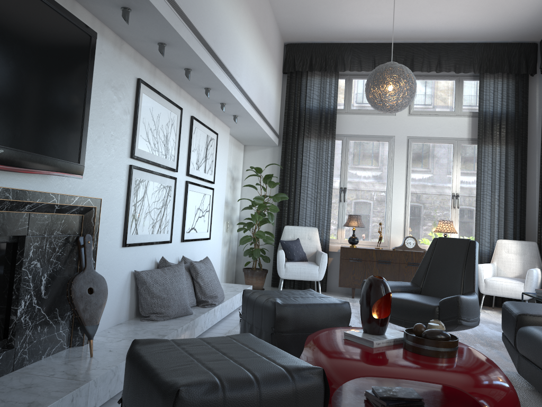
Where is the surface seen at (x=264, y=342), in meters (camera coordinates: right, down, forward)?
(-0.03, 0.64, 1.91)

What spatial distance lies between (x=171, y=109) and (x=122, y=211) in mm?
1000

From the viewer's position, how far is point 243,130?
17.9 feet

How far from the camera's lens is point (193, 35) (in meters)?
2.91

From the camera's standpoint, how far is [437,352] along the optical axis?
6.77 feet

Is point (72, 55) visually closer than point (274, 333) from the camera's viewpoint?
Yes

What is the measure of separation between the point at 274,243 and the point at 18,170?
4.58m

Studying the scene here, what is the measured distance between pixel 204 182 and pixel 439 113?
337 cm

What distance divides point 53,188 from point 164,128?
133cm

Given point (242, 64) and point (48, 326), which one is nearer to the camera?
point (48, 326)

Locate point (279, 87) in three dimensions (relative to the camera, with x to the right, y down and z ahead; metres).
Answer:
(0.12, -1.30, 6.26)

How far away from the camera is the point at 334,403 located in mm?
2217

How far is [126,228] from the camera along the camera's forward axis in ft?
9.70

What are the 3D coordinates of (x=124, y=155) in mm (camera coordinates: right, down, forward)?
(-913, -184, 2916)

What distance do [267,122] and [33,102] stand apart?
3.73 metres

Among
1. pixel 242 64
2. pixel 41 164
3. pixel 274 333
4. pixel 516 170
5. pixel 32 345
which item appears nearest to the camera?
pixel 41 164

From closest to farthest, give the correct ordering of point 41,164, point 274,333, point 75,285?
point 41,164
point 75,285
point 274,333

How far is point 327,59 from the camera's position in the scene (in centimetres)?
624

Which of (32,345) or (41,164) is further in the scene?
(32,345)

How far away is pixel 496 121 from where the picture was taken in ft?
19.2

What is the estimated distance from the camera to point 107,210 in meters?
2.75

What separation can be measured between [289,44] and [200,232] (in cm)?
318

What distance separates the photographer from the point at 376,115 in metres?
6.24
